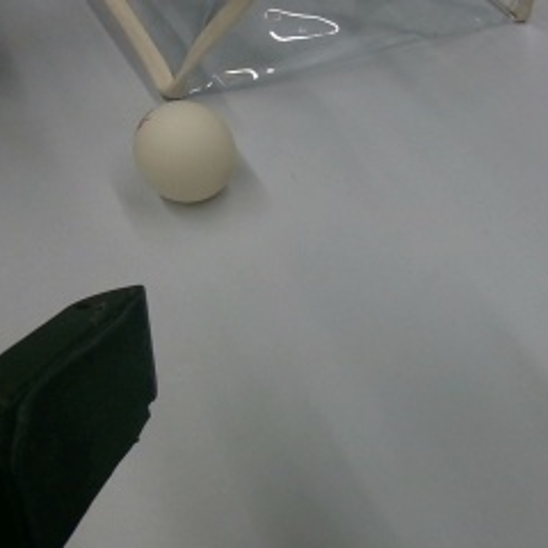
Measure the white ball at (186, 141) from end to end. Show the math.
Actual size ≈ 3.8 cm
Edge pixels: (186, 101), (186, 202)
Size in pixels = 202 − 101 = 101 px
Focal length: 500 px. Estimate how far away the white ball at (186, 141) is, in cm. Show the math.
Distance = focal length × actual size ÷ size in pixels = 500 × 3.8 ÷ 101 = 18.8 cm
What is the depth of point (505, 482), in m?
0.160
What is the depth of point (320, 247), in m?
0.205
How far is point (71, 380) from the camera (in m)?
0.063
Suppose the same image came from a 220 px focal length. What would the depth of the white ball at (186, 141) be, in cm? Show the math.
Distance = focal length × actual size ÷ size in pixels = 220 × 3.8 ÷ 101 = 8.3 cm
